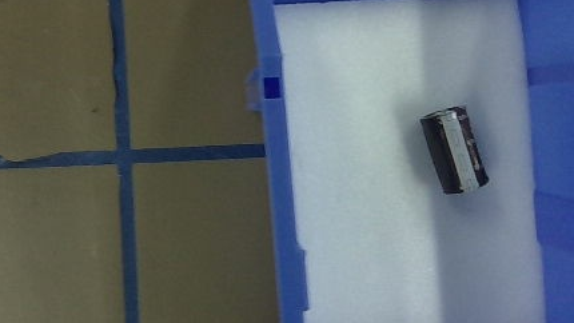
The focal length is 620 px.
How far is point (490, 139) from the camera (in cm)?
43.9
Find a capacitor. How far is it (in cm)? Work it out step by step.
Location: (450, 142)
Edge pixels: (441, 109), (467, 191)
Apparent size = √((467 − 441)² + (191 − 109)²) = 86 px
Real size ≈ 5.9 cm
Distance from the camera = focal length × real size ÷ apparent size = 620 × 5.9 ÷ 86 = 42.5 cm
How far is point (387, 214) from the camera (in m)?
0.43
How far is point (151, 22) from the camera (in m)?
0.43
